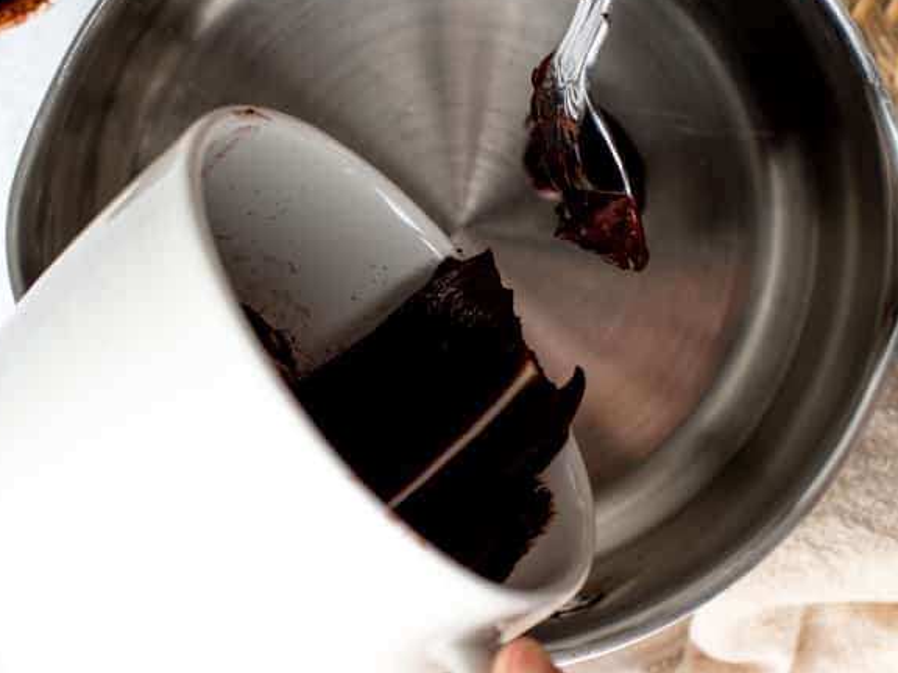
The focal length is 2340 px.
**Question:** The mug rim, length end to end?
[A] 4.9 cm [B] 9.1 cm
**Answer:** B

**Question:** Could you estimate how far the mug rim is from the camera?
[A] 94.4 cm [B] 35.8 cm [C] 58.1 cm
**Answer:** B

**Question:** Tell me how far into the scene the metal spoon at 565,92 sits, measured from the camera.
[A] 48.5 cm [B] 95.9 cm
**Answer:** A

